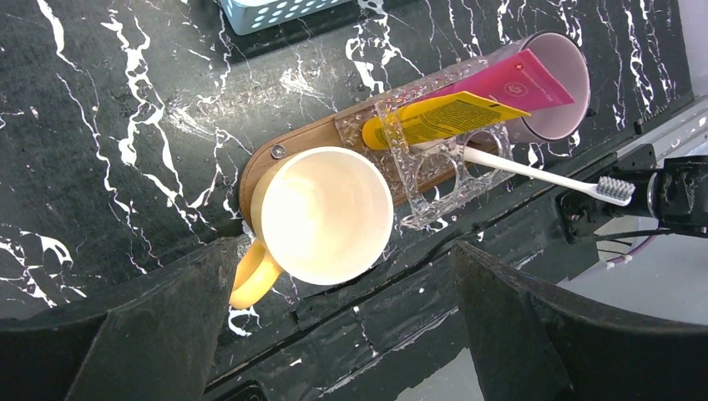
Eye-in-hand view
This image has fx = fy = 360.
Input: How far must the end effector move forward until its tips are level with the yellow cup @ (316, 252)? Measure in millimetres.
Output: 37 mm.
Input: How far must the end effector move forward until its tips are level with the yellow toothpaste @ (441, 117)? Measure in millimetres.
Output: 94 mm.
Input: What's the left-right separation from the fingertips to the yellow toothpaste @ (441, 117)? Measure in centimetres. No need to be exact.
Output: 6 cm right.
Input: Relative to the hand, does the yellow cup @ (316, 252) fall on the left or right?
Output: Left.
